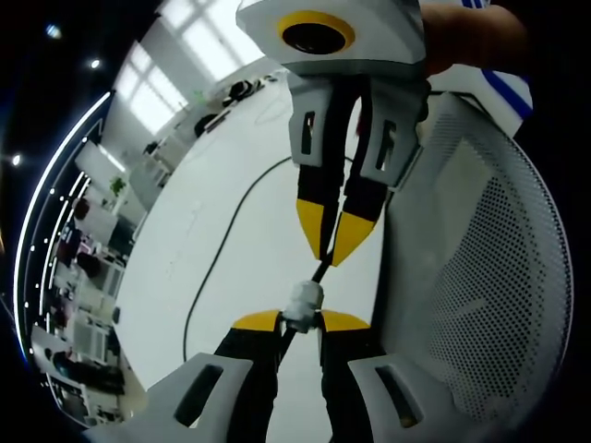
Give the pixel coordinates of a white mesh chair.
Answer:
(471, 278)

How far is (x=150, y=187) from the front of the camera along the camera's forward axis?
1093mm

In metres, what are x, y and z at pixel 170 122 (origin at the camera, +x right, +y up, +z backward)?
(-2.400, 1.879, -2.727)

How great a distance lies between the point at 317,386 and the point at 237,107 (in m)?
1.50

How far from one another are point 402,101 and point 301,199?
8.5 centimetres

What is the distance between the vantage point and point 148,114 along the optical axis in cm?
256.3

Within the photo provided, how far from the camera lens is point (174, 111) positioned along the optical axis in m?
2.50

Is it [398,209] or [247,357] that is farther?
[398,209]

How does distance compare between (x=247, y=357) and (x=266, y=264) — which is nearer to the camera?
(x=247, y=357)

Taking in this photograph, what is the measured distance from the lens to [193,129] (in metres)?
1.32

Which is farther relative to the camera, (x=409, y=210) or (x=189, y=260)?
(x=189, y=260)

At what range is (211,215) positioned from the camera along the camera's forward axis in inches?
21.97

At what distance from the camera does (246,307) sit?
0.35 meters

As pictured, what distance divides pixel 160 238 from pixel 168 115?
3328 mm

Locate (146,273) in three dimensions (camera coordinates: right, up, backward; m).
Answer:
(-0.620, -0.211, -0.599)

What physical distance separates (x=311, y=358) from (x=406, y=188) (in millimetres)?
298

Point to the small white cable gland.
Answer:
(303,299)

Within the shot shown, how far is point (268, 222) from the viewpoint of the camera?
43.6 centimetres

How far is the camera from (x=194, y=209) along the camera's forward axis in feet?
2.07
